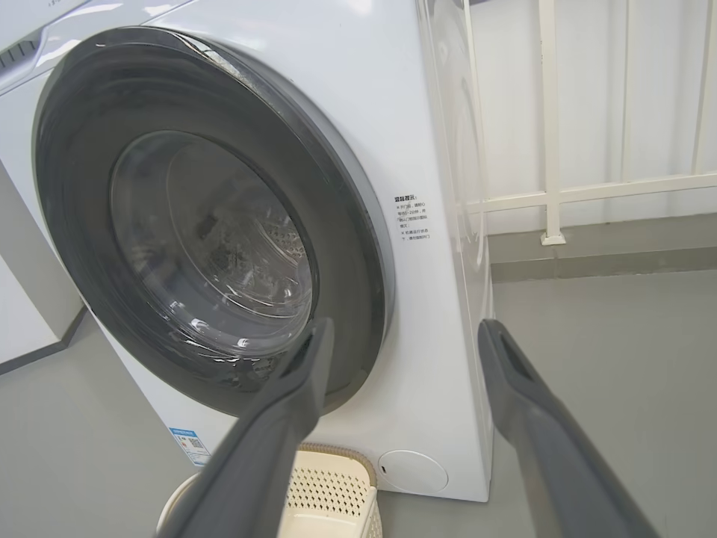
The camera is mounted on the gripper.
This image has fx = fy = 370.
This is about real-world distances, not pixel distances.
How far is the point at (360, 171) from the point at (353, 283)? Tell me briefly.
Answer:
Straight line: 4in.
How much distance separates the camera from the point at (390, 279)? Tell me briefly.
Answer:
Maybe 14in.
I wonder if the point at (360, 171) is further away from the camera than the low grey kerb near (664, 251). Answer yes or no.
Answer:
no
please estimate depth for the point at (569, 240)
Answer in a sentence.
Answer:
It's about 41in away.
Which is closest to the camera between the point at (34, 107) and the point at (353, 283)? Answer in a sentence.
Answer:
It looks like the point at (353, 283) is nearer.
